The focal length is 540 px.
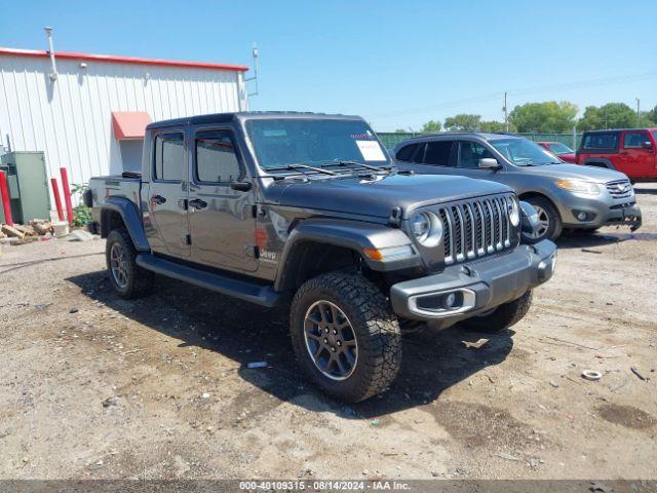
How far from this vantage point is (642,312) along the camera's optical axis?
5.25m

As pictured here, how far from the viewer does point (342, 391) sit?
3582mm

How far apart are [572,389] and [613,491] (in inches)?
43.5

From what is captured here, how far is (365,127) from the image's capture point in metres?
5.24

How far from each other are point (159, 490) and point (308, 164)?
269 centimetres

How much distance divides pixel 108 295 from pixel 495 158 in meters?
6.14

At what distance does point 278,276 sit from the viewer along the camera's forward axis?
13.2ft

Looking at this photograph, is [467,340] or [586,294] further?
[586,294]

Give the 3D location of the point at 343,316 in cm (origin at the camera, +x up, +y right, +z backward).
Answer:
(-46, 10, -356)

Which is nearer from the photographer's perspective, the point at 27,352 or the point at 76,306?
the point at 27,352

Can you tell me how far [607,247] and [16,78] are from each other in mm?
14192

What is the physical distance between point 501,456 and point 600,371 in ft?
4.83

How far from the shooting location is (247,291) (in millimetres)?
4309

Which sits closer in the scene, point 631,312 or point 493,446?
point 493,446

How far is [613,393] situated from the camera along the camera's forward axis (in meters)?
3.68

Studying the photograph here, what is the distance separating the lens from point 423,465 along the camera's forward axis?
2963mm

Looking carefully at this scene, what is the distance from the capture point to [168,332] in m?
5.20

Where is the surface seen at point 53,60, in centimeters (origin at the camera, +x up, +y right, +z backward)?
(494, -727, -1428)

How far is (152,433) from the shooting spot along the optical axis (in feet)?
11.1

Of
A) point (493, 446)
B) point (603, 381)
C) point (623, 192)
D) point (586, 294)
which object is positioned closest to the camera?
point (493, 446)

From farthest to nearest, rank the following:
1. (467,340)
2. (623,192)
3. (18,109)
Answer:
(18,109) → (623,192) → (467,340)

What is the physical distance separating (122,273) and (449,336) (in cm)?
375

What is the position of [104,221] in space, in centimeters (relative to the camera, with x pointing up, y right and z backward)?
(31, -273, -657)
